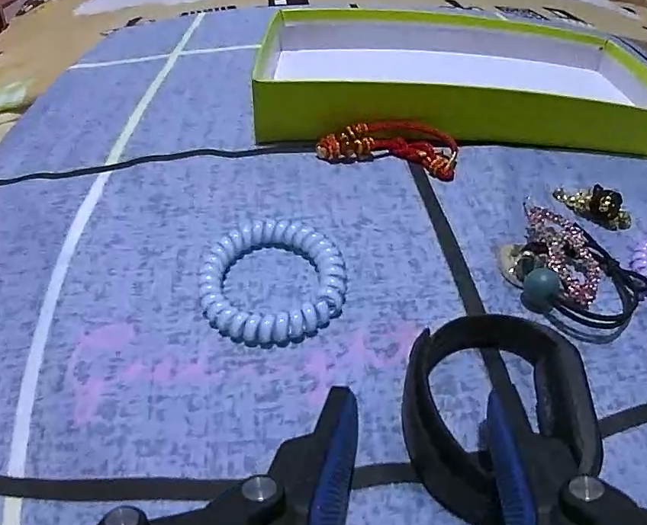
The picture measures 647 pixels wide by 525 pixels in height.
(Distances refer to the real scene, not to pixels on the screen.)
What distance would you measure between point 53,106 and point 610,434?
372mm

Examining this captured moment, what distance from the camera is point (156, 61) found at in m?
0.33

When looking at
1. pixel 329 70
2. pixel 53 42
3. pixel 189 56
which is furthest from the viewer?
pixel 53 42

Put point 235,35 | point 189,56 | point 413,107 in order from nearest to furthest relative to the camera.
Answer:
point 413,107, point 189,56, point 235,35

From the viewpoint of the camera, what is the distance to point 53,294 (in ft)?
0.53

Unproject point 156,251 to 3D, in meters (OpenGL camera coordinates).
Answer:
(-0.067, 0.004, -0.179)

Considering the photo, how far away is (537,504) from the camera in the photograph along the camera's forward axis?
68 millimetres

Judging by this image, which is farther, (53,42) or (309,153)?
(53,42)

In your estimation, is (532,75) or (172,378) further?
(532,75)

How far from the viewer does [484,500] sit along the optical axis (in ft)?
0.32

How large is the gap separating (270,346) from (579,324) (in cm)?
10.8

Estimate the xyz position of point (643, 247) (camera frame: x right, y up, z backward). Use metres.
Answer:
(0.138, 0.008, -0.170)

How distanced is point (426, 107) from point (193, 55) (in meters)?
0.22

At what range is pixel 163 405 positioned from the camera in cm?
13.2

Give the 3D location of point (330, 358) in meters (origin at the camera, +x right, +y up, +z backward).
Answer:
(0.002, -0.029, -0.143)

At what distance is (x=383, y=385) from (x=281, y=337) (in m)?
0.04

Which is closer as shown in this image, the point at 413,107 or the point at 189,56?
the point at 413,107

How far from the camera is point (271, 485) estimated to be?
7.9 centimetres

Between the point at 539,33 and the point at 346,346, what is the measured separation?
32.3 centimetres

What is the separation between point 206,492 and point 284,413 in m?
0.03

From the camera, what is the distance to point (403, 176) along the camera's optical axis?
213 mm

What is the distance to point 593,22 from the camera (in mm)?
749

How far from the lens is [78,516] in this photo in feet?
0.35
